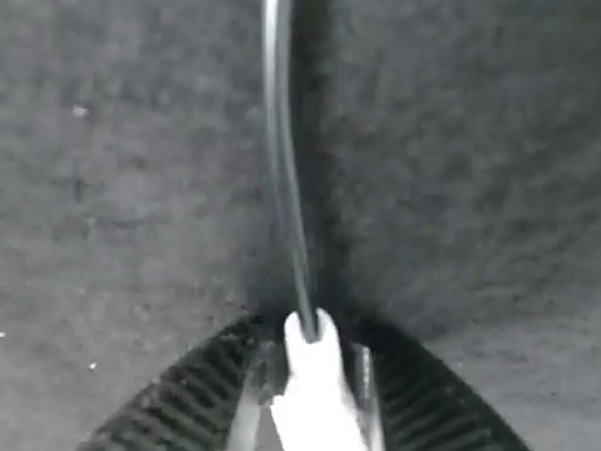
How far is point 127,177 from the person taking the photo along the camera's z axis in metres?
0.092

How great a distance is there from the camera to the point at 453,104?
0.077 meters

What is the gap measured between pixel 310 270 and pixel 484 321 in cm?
3.4

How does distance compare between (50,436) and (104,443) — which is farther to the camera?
(50,436)

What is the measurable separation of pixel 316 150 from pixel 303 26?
0.019 metres

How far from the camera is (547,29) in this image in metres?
0.068

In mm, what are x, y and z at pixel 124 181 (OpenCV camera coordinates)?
(-24, -6, 93)

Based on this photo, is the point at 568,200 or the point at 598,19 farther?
the point at 568,200

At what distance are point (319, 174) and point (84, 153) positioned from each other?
3.1cm

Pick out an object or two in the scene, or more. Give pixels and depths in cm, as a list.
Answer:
- small white plug (316,426): 12.6 cm

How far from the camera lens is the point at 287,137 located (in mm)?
80

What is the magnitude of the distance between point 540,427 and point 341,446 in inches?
2.00

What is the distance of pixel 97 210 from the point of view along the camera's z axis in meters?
0.098

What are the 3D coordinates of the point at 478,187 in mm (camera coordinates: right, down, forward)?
(25, -5, 88)

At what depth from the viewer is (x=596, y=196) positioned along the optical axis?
0.087m

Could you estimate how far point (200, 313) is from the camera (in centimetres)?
11.9

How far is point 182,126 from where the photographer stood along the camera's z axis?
8.4cm

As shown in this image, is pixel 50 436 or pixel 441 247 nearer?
pixel 441 247
